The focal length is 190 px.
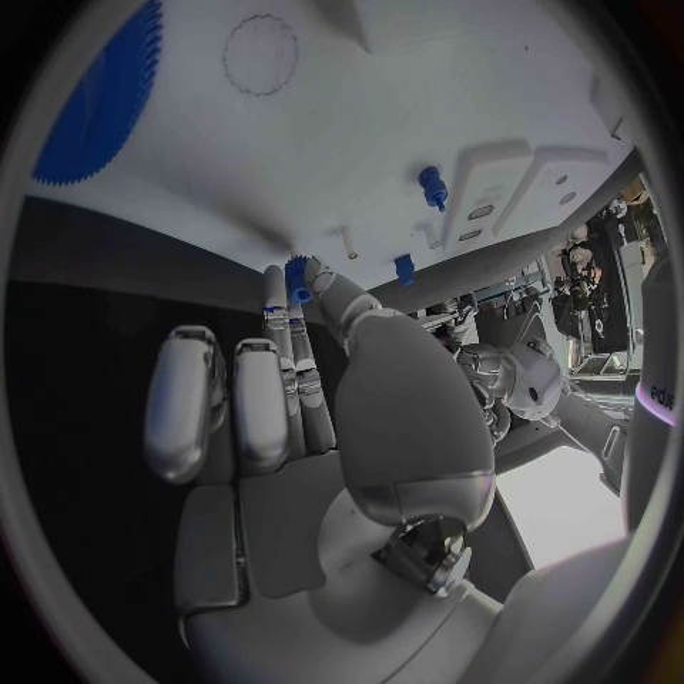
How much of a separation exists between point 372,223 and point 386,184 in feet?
0.112

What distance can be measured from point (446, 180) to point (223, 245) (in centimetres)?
15.1

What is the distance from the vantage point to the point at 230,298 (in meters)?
0.192

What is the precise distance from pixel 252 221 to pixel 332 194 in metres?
0.048

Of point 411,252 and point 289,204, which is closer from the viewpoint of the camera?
point 289,204

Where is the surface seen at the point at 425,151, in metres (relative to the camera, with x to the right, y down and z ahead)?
(0.047, -0.081, 0.077)

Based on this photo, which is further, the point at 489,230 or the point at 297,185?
the point at 489,230

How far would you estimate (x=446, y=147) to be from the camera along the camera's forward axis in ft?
0.240

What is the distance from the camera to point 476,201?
107 millimetres

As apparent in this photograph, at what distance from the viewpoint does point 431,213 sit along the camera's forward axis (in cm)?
13.0

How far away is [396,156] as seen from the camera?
7.9cm

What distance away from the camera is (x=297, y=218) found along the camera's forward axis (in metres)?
0.109

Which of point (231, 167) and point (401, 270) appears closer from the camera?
point (231, 167)

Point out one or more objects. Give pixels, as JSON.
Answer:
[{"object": "small blue gear", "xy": [299, 275]}, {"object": "large blue gear", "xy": [100, 100]}]

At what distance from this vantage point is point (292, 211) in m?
0.102

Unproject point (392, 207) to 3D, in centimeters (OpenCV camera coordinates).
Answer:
(3.9, -7.6, 11.9)

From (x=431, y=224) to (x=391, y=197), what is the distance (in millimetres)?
58

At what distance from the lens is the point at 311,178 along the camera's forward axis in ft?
0.275
